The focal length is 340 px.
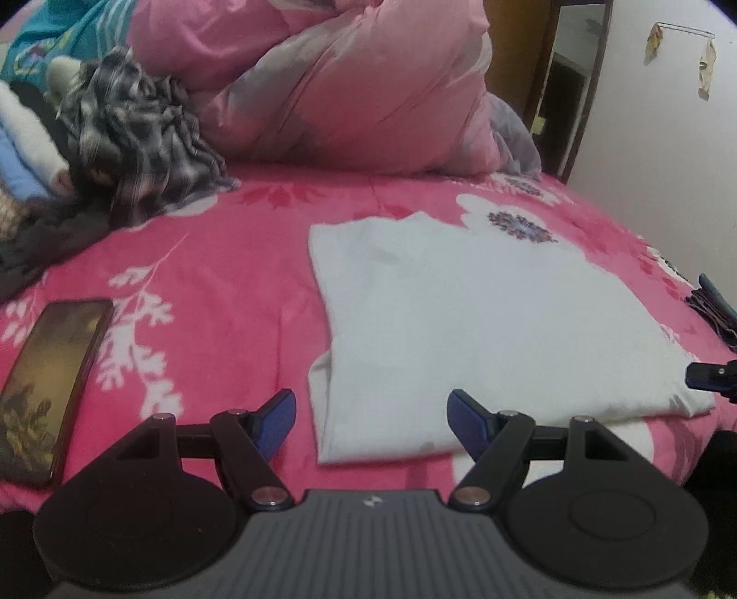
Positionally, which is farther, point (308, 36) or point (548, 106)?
point (548, 106)

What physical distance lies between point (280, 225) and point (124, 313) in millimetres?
214

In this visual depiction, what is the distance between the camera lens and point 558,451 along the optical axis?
0.085 m

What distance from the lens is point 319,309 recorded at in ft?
0.863

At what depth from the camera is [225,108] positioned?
0.427 metres

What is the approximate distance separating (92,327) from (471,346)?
282 mm

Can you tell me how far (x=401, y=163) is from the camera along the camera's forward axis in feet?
1.971

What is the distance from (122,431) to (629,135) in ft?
7.533

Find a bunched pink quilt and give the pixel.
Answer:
[346,83]

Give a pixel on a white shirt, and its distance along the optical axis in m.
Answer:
(484, 323), 0.273 m

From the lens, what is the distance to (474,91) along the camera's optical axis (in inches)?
21.50

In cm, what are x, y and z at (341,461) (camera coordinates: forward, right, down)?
(16.5, -1.5, 7.5)

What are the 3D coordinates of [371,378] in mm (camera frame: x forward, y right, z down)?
(205, 1, 39)

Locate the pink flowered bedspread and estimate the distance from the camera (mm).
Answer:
(221, 258), 301 mm

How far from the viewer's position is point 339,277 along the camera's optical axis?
0.289 m

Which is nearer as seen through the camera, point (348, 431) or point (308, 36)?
point (348, 431)

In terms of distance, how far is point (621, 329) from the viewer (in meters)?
0.308

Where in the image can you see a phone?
[51,383]

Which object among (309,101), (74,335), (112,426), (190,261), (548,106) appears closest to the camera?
(112,426)

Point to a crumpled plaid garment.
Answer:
(138, 138)

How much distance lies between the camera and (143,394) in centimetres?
16.8

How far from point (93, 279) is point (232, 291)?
145mm
